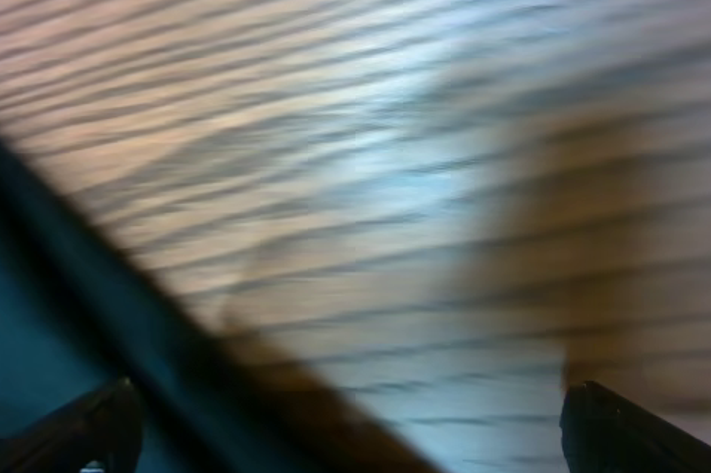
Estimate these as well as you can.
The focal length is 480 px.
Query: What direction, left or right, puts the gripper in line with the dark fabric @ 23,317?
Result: Left.
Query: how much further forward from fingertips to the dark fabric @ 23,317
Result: 4.2 cm.
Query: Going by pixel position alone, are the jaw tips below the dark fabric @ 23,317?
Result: Yes.
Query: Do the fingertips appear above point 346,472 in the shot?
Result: Yes.
